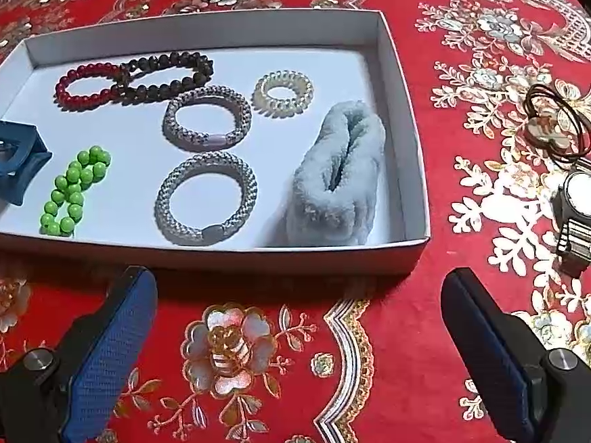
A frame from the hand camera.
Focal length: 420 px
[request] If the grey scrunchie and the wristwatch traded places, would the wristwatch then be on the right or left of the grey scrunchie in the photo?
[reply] left
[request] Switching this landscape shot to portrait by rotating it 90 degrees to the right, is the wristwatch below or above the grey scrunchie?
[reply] below
